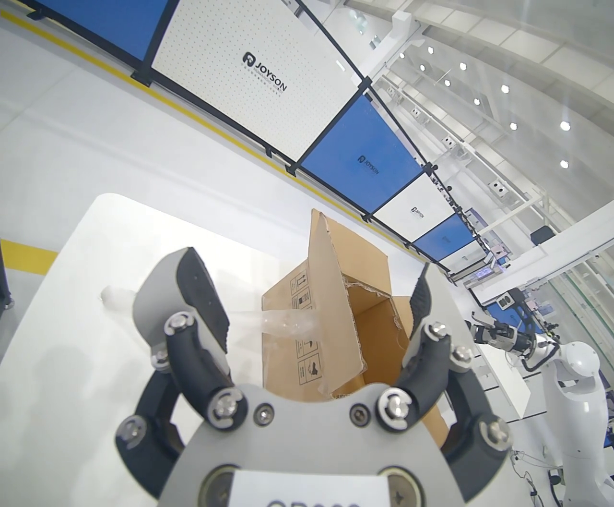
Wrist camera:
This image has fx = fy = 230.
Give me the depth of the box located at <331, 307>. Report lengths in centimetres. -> approximately 31.1 centimetres
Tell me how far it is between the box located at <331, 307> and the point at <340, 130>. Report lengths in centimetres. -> approximately 241.1 centimetres
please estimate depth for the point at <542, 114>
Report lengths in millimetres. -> approximately 4316 millimetres
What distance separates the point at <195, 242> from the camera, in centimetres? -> approximately 47.9 centimetres
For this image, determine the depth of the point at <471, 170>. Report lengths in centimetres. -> approximately 576.7 centimetres
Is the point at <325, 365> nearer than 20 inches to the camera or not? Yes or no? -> yes
